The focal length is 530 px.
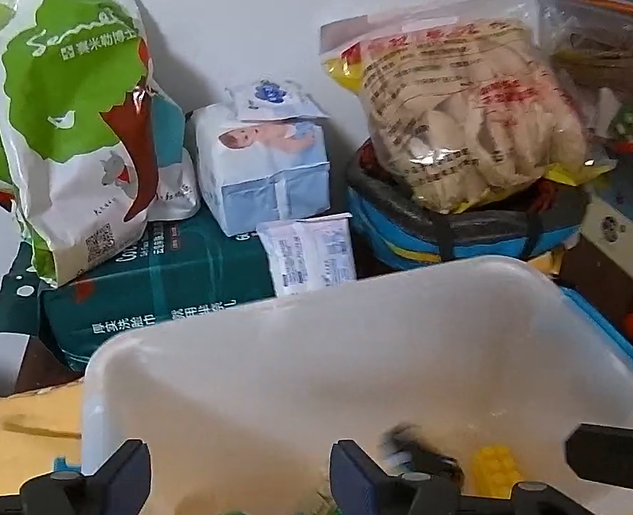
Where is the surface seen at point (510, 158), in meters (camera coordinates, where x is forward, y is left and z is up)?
(0.485, -0.188, 0.098)

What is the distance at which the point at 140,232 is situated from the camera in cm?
47.4

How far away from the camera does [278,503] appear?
1.078ft

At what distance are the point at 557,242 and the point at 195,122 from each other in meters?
0.378

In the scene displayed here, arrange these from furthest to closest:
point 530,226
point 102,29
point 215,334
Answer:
point 530,226
point 102,29
point 215,334

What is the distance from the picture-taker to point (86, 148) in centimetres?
41.2

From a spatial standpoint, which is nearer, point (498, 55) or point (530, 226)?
point (530, 226)

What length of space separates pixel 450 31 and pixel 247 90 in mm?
239

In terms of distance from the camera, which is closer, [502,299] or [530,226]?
[502,299]

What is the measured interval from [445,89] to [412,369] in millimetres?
295

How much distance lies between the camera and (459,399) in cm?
38.9

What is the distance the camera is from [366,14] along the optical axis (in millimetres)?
580

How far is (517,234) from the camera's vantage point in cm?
47.1

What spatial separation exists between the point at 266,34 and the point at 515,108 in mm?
280

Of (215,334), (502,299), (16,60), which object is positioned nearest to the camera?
(215,334)

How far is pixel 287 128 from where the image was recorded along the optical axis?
1.524ft

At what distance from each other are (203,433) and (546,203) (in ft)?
1.319

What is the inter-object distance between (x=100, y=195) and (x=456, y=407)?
0.341 metres

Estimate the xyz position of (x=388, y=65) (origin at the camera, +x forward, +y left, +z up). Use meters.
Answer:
(0.542, -0.081, 0.205)

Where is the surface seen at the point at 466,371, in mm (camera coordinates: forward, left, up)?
(377, -113, -81)

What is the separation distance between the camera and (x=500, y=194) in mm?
510

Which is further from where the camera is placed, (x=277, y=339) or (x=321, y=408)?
(x=321, y=408)

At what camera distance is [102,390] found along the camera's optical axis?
0.242 m
